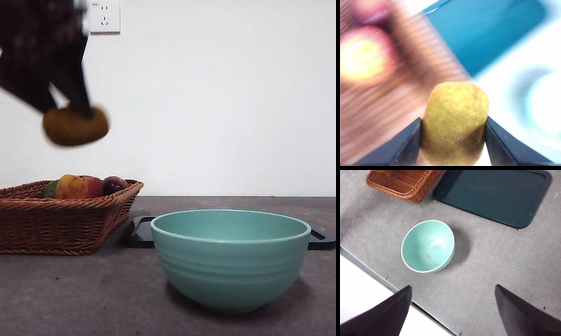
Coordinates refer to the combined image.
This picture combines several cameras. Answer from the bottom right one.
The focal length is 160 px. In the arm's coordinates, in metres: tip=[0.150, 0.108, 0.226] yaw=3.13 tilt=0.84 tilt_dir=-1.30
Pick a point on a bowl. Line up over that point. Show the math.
Bowl: pixel (428, 246)
Spot straight below the gripper: (484, 310)
Error right in the picture ~ -0.125 m
Error up in the picture ~ 0.147 m
Picture right, in the arm's axes = (cos(yaw), sin(yaw)) = (cos(3.13), sin(3.13)) = (-1.000, 0.012)
Picture up, in the arm's axes = (-sin(yaw), cos(yaw)) = (-0.012, -1.000)
Move = error right * picture right + error up * picture up = -0.125 * (-1.000, 0.012) + 0.147 * (-0.012, -1.000) = (0.123, -0.148) m
Goal = tip + move = (0.150, 0.108) + (0.123, -0.148) = (0.273, -0.040) m
Length of the move = sqrt(0.123**2 + (-0.148)**2) = 0.192 m
Lined up before moving (within 0.02 m)? 0.192 >= 0.02, so no
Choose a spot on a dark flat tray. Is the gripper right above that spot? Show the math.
Dark flat tray: pixel (493, 196)
Spot straight below the gripper: (484, 310)
Error right in the picture ~ 0.044 m
Error up in the picture ~ 0.264 m
Picture right, in the arm's axes = (cos(yaw), sin(yaw)) = (cos(3.13), sin(3.13)) = (-1.000, 0.012)
Picture up, in the arm's axes = (-sin(yaw), cos(yaw)) = (-0.012, -1.000)
Move = error right * picture right + error up * picture up = 0.044 * (-1.000, 0.012) + 0.264 * (-0.012, -1.000) = (-0.047, -0.263) m
Goal = tip + move = (0.150, 0.108) + (-0.047, -0.263) = (0.103, -0.155) m
Length of the move = sqrt((-0.047)**2 + (-0.263)**2) = 0.267 m
Lined up (within 0.02 m)? 0.267 >= 0.02, so no
